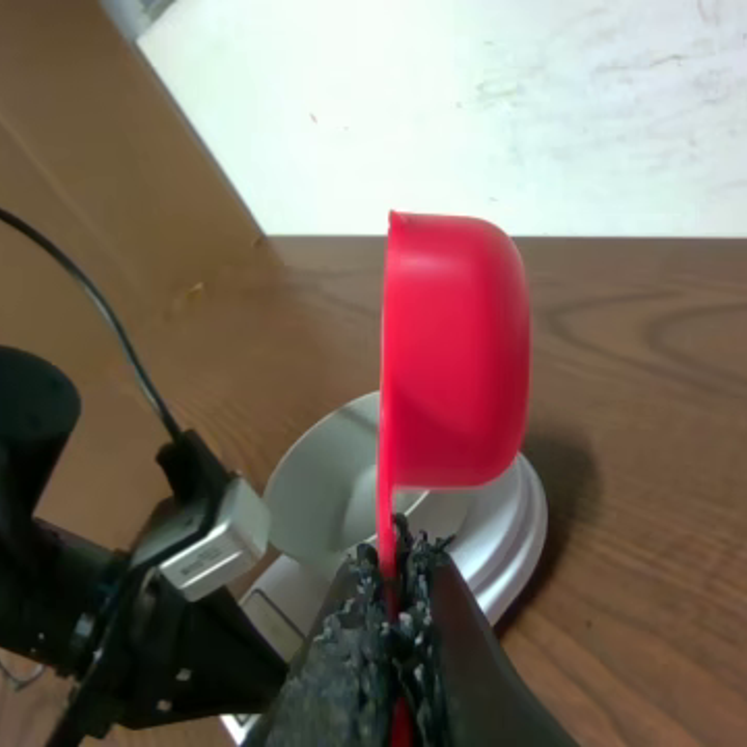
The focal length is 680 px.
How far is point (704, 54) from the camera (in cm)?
41.6
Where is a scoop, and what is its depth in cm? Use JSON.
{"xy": [451, 347], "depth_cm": 9.6}
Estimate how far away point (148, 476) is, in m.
0.675
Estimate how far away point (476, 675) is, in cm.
6.4
